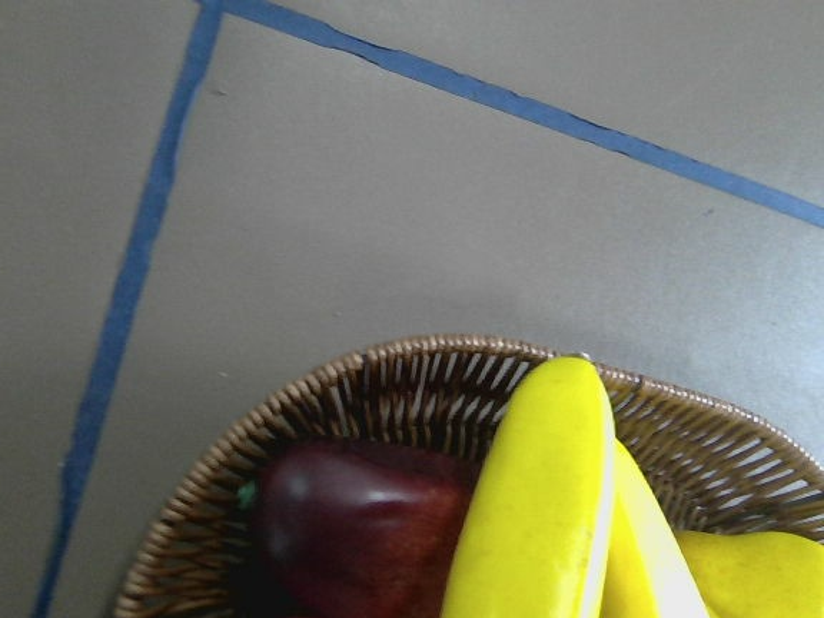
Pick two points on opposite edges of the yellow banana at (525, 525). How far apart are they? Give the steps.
Real size: about 3.7 cm
Endpoints: (467, 516), (607, 538)
Apparent size = sqrt((607 - 467)^2 + (538 - 516)^2) = 142 px
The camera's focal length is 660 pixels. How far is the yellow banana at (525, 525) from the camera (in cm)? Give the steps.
Depth = focal length * real size / apparent size = 660 * 3.7 / 142 = 17.2 cm
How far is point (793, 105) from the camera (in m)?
0.327
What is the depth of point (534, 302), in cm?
29.0
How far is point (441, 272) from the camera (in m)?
0.280
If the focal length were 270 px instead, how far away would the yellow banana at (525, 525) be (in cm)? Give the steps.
Depth = focal length * real size / apparent size = 270 * 3.7 / 142 = 7.0 cm
